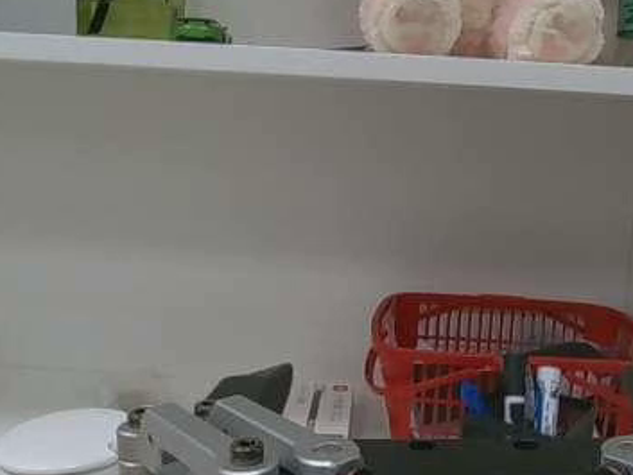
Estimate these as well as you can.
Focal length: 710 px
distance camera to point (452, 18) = 47.3cm
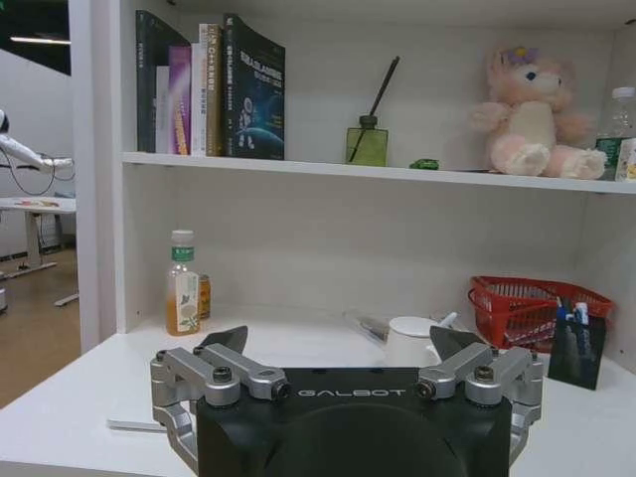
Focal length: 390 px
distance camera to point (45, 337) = 237.0cm
